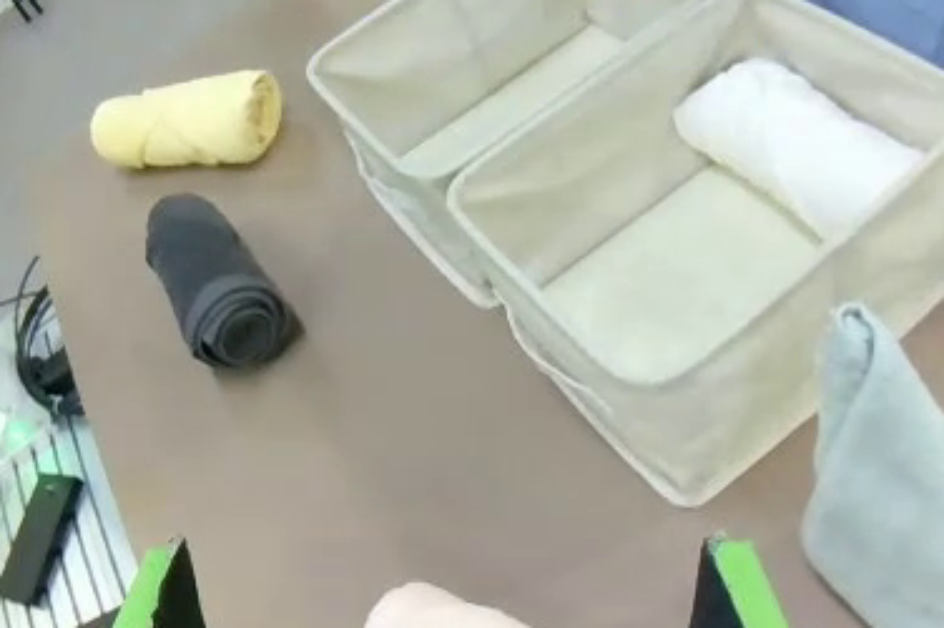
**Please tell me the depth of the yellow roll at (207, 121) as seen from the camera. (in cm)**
87.9 centimeters

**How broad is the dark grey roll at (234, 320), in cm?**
7.7 centimeters

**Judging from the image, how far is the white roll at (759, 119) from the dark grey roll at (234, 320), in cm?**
41.4 centimeters

